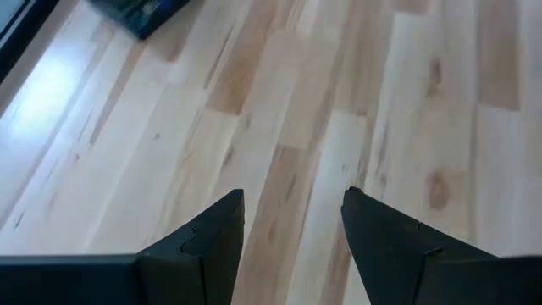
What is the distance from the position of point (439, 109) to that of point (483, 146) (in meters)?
0.050

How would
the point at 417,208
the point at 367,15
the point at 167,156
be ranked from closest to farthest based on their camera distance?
the point at 417,208, the point at 167,156, the point at 367,15

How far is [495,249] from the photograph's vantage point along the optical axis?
0.726 feet

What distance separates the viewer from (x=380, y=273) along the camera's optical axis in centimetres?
7.8

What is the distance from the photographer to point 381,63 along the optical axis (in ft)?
0.939

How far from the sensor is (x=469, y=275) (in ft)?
0.157

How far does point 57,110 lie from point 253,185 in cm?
22.4

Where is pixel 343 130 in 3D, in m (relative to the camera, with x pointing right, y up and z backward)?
(0.067, 0.024, -0.263)

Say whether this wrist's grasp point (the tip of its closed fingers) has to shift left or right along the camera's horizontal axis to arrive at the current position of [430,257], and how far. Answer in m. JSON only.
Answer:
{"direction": "right", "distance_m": 0.024}

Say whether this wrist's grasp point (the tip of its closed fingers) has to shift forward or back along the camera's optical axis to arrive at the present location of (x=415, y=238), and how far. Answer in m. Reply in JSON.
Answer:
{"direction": "back", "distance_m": 0.043}

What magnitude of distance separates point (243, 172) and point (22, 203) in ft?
0.679

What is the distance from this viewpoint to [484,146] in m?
0.251

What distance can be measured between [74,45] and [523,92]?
481mm

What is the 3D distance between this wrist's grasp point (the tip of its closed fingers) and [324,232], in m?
0.136

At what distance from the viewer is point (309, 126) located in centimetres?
26.6

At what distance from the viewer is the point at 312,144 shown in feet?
0.851

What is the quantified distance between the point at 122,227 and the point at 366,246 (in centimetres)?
22.7

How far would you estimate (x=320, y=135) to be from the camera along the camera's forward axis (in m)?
0.262

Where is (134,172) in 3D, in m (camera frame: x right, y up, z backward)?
(-0.131, -0.016, -0.257)

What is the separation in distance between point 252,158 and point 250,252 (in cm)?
8.2

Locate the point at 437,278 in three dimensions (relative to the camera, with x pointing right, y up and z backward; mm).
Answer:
(34, -25, -56)

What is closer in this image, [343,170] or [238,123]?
[343,170]

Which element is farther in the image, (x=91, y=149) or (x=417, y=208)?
(x=91, y=149)

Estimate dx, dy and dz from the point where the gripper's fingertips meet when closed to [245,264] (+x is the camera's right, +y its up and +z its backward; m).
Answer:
(-0.033, -0.072, -0.117)

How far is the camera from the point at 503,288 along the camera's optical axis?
42 millimetres

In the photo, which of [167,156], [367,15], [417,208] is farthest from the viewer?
[367,15]

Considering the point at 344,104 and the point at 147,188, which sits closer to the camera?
the point at 147,188
